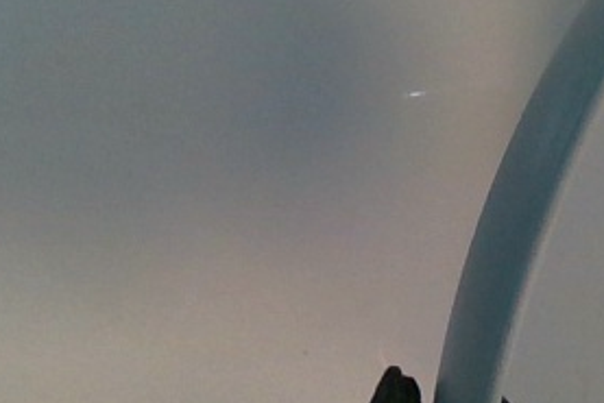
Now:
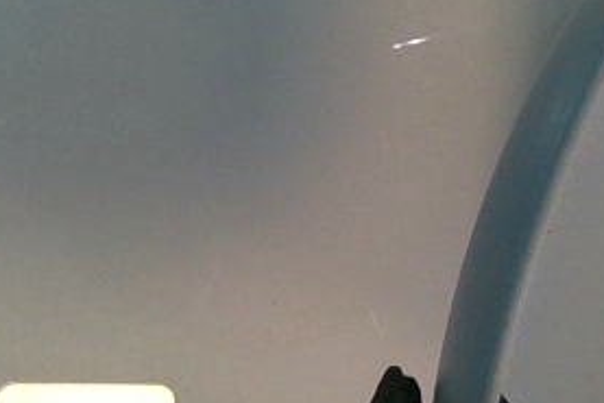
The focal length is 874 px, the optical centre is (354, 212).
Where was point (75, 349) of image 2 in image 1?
[63, 383]
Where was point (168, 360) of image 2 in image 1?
[154, 397]
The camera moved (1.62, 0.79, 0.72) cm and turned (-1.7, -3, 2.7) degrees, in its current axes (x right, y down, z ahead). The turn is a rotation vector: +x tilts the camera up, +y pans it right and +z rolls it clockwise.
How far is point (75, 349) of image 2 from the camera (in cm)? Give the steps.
In image 1: (63, 383)
Lens distortion: small
Corrected for the turn = (63, 383) rotated by (1.7, 3, -2.7) degrees = (122, 366)
Disparity in x = 122 - 75 = 47 px
Pixels from centre = 122 - 354 = -232 px
Depth = (focal length × move right - pixels from centre × move ahead) / disparity = (874 × 1.62 - (-232) × 0.72) / 47 = (1415.88 - (-167.04)) / 47 = 1582.92 / 47 = 33.7 cm
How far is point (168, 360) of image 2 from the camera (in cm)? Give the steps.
In image 1: (154, 397)
Lens distortion: small
Corrected for the turn = (154, 397) rotated by (1.7, 3, -2.7) degrees = (211, 376)
Disparity in x = 211 - 168 = 43 px
Pixels from centre = 211 - 354 = -143 px
Depth = (focal length × move right - pixels from centre × move ahead) / disparity = (874 × 1.62 - (-143) × 0.72) / 43 = (1415.88 - (-102.96)) / 43 = 1518.84 / 43 = 35.3 cm
